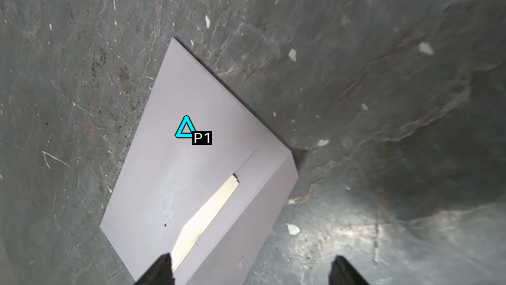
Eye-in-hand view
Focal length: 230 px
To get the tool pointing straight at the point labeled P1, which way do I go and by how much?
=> Left 4.6cm; up 1.5cm.
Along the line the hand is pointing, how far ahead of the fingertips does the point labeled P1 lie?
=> 9.3cm.
